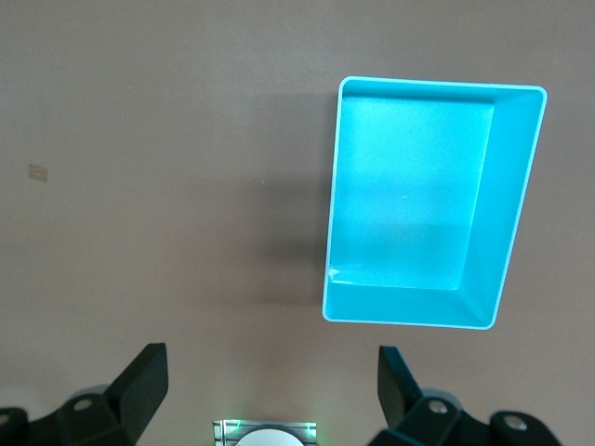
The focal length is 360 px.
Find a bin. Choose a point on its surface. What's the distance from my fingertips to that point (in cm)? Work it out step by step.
Where the fingertips would meet: at (276, 355), depth ≈ 16.4 cm
Bin: at (513, 214), depth ≈ 45.6 cm
Forward = object depth - fingertip depth = 45.6 - 16.4 = 29.2 cm
Right of the fingertips ≈ 28.4 cm
Down from the fingertips ≈ -7.3 cm
Straight-line distance = sqrt(forward^2 + right^2 + down^2) = sqrt(29.2^2 + 28.4^2 + (-7.3)^2) = 41.4 cm
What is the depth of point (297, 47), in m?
0.496
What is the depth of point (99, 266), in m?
0.596
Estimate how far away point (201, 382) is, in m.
0.655
